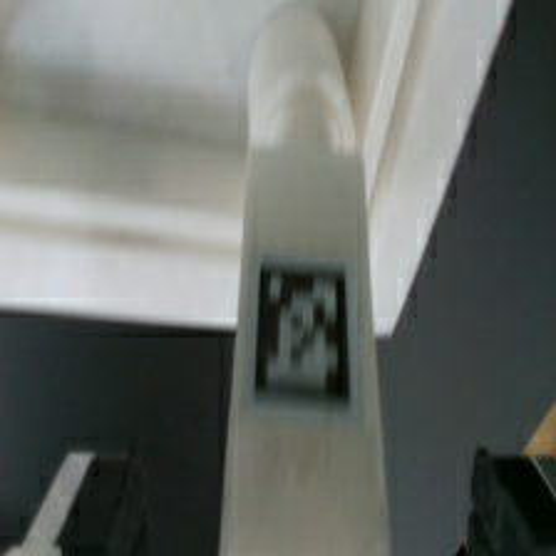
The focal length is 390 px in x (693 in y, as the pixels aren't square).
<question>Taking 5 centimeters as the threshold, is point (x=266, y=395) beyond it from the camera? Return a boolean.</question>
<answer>true</answer>
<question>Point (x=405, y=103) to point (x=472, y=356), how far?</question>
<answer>13.7 centimeters</answer>
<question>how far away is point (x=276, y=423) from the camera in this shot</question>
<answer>8.4 centimeters</answer>
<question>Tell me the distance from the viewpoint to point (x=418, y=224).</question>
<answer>14.6 centimeters</answer>
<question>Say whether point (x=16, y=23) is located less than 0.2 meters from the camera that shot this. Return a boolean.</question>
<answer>true</answer>
